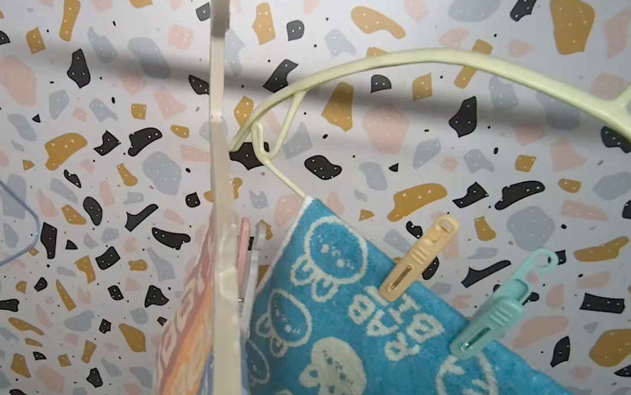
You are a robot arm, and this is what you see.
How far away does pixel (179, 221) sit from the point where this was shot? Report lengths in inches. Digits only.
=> 21.6
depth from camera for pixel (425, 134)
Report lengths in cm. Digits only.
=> 54.5
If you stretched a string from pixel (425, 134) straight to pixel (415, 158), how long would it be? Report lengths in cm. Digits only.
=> 3.0
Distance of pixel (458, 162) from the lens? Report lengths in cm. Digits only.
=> 55.8
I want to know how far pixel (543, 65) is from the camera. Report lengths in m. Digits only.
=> 0.536
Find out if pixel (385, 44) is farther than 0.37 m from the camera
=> yes
